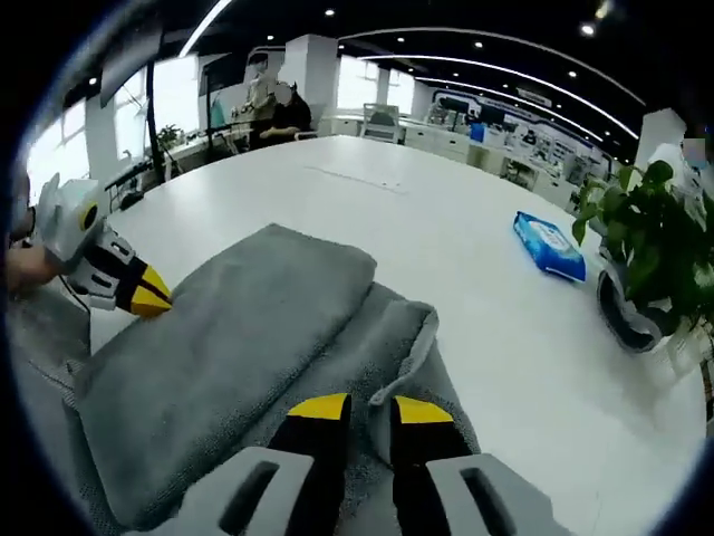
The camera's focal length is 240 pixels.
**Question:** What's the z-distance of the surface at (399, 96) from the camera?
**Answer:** Roughly 466 centimetres.

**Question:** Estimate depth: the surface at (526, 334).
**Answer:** Roughly 20 centimetres.

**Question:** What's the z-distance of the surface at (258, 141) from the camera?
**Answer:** Roughly 174 centimetres.

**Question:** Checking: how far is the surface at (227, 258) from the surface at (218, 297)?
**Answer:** Roughly 7 centimetres.

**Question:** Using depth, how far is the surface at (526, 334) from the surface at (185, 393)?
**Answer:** Roughly 32 centimetres.

